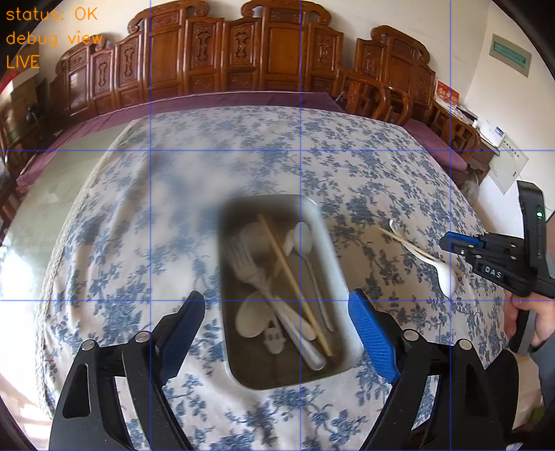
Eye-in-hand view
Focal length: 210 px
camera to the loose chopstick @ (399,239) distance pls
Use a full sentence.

The camera's distance to the loose chopstick @ (399,239) comes out to 305mm.

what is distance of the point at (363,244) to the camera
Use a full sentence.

The estimated depth of the point at (363,244) from the camera is 298mm.

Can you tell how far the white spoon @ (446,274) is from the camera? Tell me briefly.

The white spoon @ (446,274) appears at a camera distance of 253mm.

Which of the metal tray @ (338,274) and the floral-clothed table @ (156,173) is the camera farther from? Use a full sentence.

Between the metal tray @ (338,274) and the floral-clothed table @ (156,173), the more distant from the lens is the floral-clothed table.

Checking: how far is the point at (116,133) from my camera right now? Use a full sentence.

Judging by eye, the point at (116,133) is 455mm from the camera.

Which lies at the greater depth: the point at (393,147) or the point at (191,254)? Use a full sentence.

For the point at (393,147) versus the point at (191,254), the deeper object is the point at (393,147).

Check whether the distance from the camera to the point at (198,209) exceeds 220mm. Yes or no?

Yes.

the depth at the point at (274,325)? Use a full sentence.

The camera's distance to the point at (274,325) comes out to 207mm.

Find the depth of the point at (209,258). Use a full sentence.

The range from the camera to the point at (209,258) is 259mm.

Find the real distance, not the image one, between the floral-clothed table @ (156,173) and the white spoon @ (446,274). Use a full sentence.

Taking depth into account, the floral-clothed table @ (156,173) and the white spoon @ (446,274) are 534mm apart.

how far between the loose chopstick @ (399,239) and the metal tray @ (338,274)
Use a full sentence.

The direct distance between the loose chopstick @ (399,239) and the metal tray @ (338,274) works out to 169mm.

